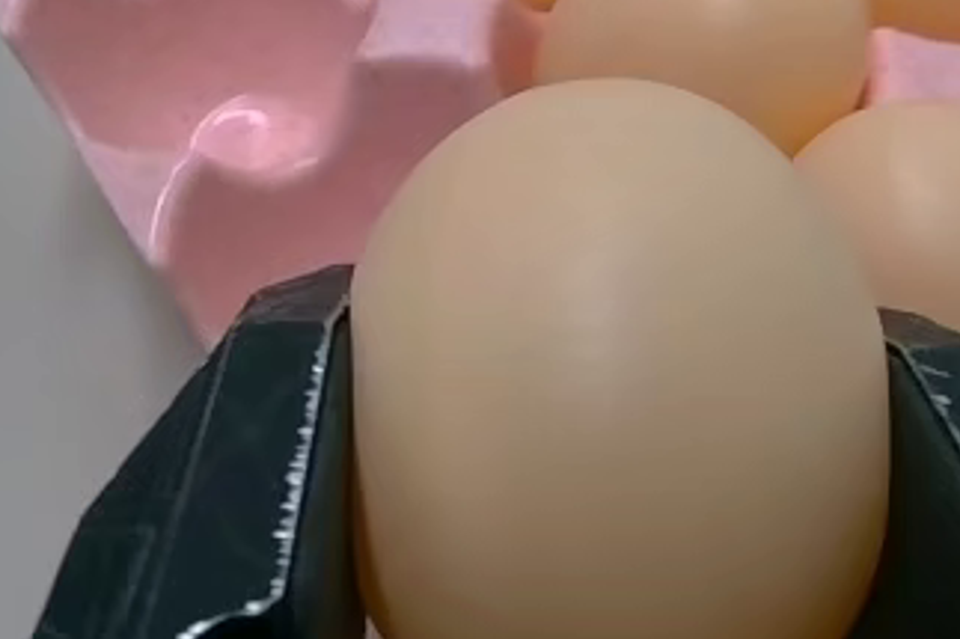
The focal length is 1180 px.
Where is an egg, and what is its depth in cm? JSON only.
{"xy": [622, 432], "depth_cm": 6.9}
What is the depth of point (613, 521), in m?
0.07
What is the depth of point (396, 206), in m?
0.08
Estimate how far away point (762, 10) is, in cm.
14.0
